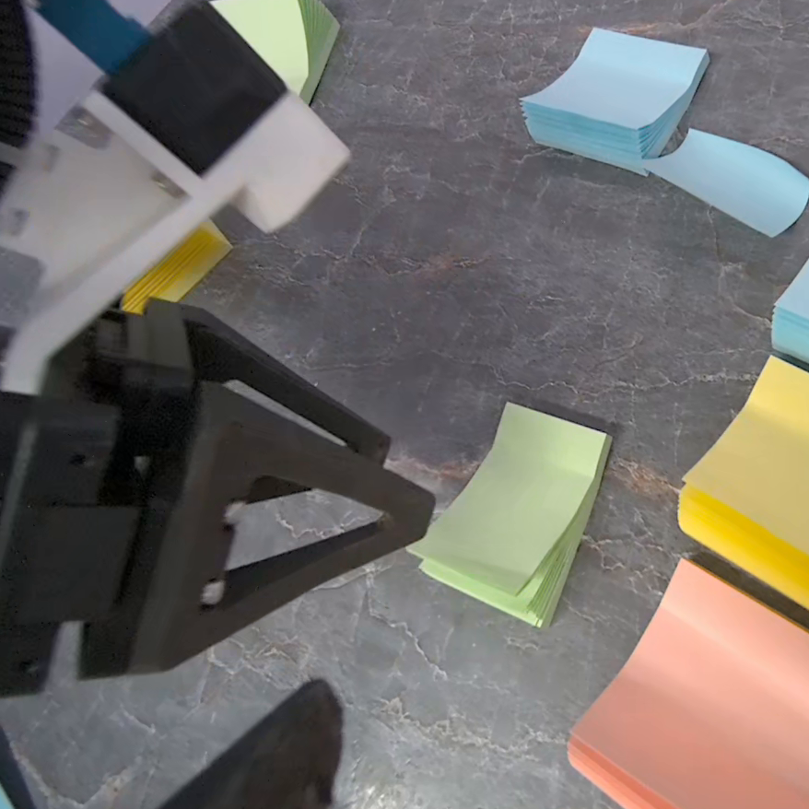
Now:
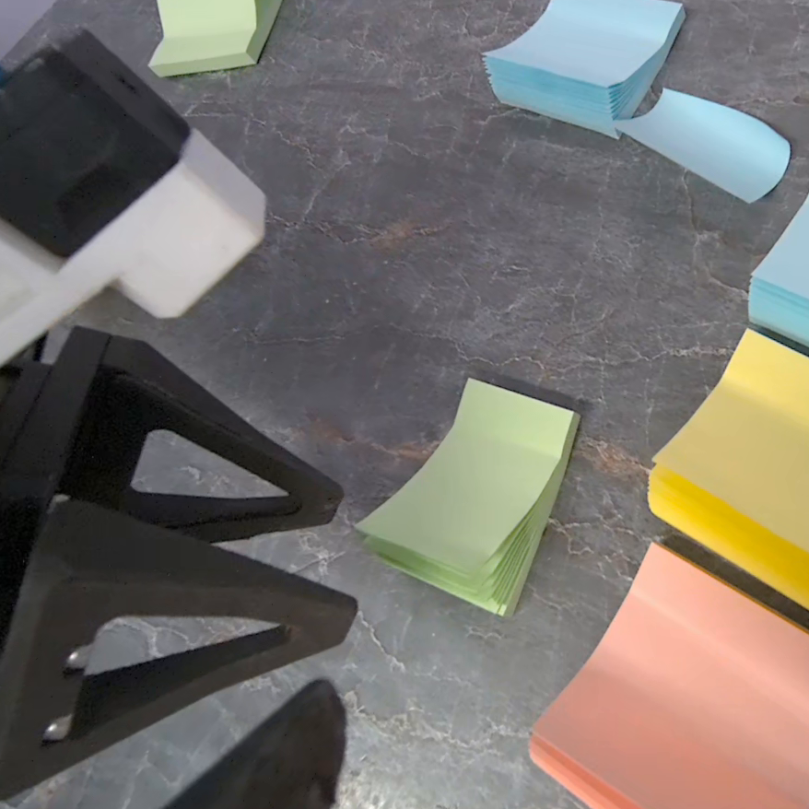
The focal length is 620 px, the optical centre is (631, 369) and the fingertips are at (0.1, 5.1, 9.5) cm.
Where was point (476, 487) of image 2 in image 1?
[514, 505]
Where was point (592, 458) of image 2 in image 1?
[623, 478]
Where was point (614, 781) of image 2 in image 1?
[650, 783]
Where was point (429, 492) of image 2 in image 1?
[470, 509]
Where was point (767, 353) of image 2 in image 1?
[789, 378]
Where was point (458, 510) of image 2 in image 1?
[497, 526]
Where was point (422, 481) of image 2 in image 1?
[463, 499]
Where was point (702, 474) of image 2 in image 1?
[729, 493]
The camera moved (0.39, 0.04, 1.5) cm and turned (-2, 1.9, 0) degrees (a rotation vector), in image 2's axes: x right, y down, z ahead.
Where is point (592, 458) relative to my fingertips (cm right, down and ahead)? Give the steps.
Same point in image 1: (623, 478)
Lens distortion: small
Without the rotation = (623, 478) rotated by (2, -1.9, 0) degrees = (603, 456)
Shift in x = 603 - 592 = 11 px
Pixels from centre = 603 - 631 = -28 px
Depth = (focal length · move right - pixels from centre · move ahead) / shift = (620 · 0.39 - (-28) · 1.5) / 11 = (241.8 - (-42)) / 11 = 283.8 / 11 = 25.8 cm
Right of the camera ≈ -1.6 cm
Down from the camera ≈ 3.5 cm
Offset = (right, down, depth) - fingertips = (-1.6, 3.5, 25.8) - (0.1, 5.1, 9.5) = (-1.7, -1.6, 16.3) cm
Would the fingertips close on that exact spot? no
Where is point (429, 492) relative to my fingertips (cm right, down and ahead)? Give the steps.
Same point in image 1: (470, 509)
Lens distortion: small
Without the rotation = (470, 509) rotated by (2, -1.9, 0) degrees = (449, 488)
Shift in x = 449 - 429 = 20 px
Pixels from centre = 449 - 631 = -182 px
Depth = (focal length · move right - pixels from centre · move ahead) / shift = (620 · 0.39 - (-182) · 1.5) / 20 = (241.8 - (-273)) / 20 = 514.8 / 20 = 25.7 cm
Right of the camera ≈ -8.4 cm
Down from the camera ≈ 4.8 cm
Offset = (right, down, depth) - fingertips = (-8.4, 4.8, 25.7) - (0.1, 5.1, 9.5) = (-8.5, -0.3, 16.2) cm
Would the fingertips close on that exact spot? no
